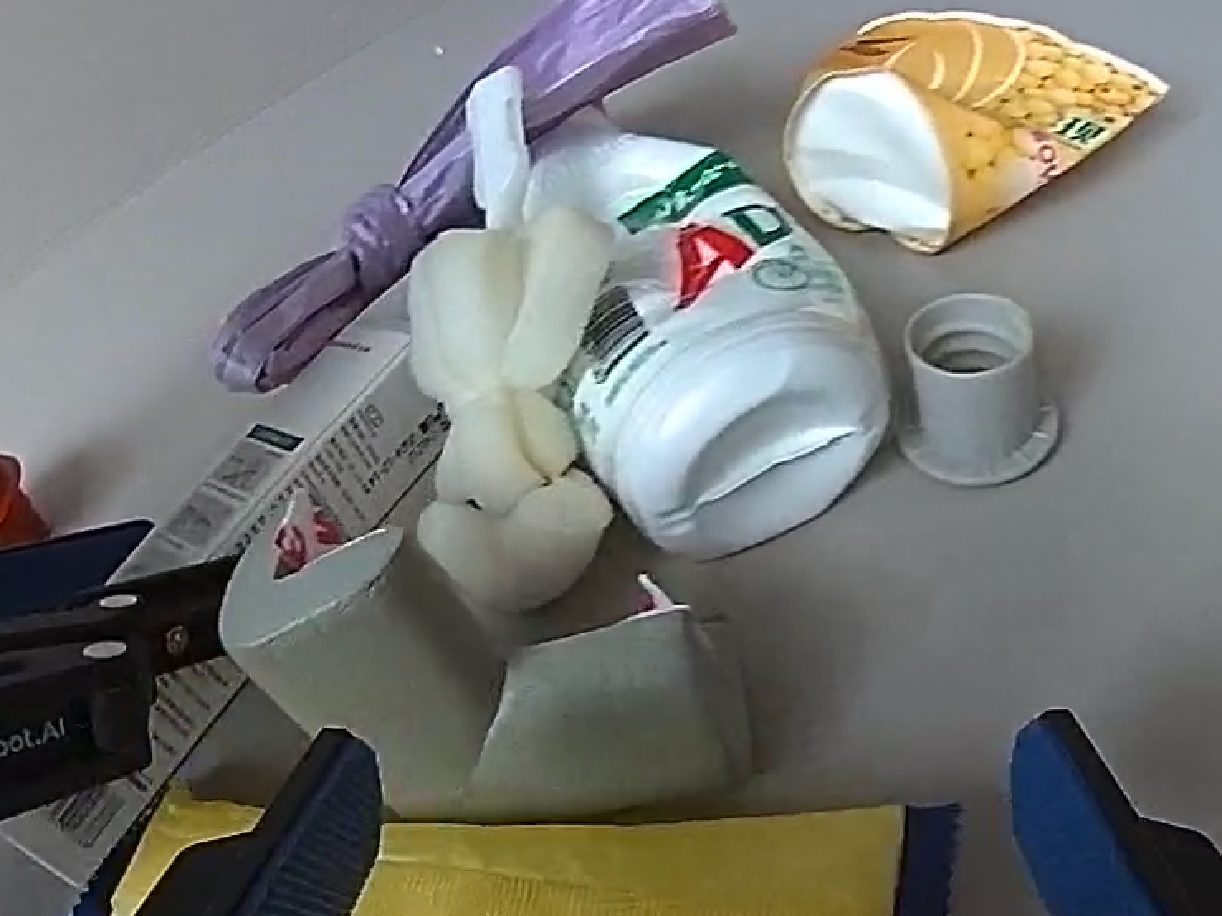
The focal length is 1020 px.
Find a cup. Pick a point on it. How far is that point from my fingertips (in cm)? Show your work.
Where the fingertips would meet: at (704, 756), depth ≈ 12.9 cm
Cup: at (984, 419), depth ≈ 17.8 cm
Ahead = object depth − fingertip depth = 17.8 − 12.9 = 4.9 cm
Right of the fingertips ≈ 5.1 cm
Down from the fingertips ≈ -4.7 cm
Distance = √(ahead² + right² + down²) = √(4.9² + 5.1² + (-4.7)²) = 8.5 cm
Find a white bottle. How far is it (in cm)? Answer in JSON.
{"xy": [726, 382], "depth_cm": 16.5}
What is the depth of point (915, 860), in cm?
13.4
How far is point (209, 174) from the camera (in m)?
0.406
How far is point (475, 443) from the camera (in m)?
0.180
